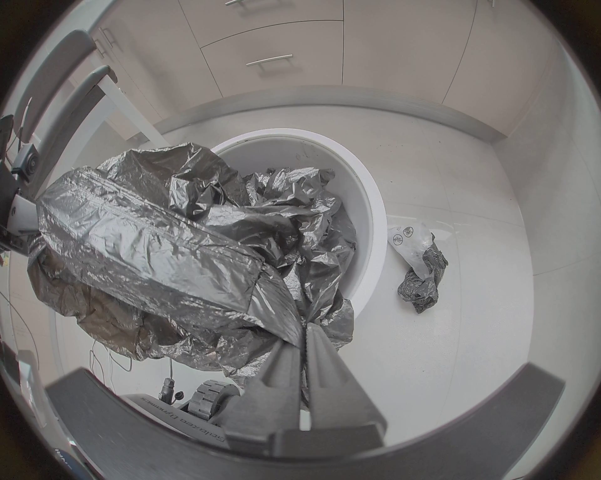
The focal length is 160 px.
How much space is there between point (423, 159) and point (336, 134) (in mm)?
296

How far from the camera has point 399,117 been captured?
48.1cm

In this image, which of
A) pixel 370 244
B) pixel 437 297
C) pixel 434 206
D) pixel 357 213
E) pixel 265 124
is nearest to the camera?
pixel 370 244

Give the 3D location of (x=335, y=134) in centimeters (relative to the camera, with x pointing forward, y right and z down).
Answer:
(47.0, 11.7, -34.8)

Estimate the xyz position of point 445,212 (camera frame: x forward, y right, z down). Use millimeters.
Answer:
(352, 405, -77)

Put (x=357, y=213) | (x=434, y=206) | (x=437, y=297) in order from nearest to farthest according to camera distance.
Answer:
1. (x=357, y=213)
2. (x=437, y=297)
3. (x=434, y=206)

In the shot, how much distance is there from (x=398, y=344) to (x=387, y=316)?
74 millimetres

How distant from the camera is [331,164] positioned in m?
0.16

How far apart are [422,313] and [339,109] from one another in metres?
0.73

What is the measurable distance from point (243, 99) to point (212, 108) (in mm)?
168

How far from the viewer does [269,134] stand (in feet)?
0.52

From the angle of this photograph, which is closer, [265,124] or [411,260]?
[411,260]

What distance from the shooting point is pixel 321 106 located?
0.53 metres

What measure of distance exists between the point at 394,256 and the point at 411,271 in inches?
2.00

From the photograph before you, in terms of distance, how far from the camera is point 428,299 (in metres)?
0.27

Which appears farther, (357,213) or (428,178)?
(428,178)

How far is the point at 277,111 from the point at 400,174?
531 mm

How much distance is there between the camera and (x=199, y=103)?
0.48 m

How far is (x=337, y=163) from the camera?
149mm

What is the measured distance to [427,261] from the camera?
0.26m

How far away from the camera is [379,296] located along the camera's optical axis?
1.049ft

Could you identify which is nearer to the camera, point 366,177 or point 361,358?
point 366,177

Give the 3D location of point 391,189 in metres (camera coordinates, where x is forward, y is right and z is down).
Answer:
(0.389, 0.245, -0.135)
